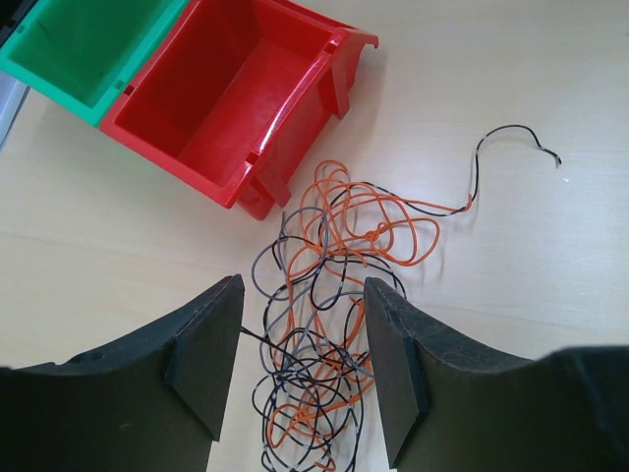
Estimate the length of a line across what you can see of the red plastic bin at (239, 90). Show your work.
True size ≈ 14.0 cm
Opposite edges: (168, 36), (316, 135)
Size in the image = √((316 − 168)² + (135 − 36)²) = 178 px
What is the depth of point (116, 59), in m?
0.369
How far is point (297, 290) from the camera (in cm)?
28.5
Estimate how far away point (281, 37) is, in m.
0.336
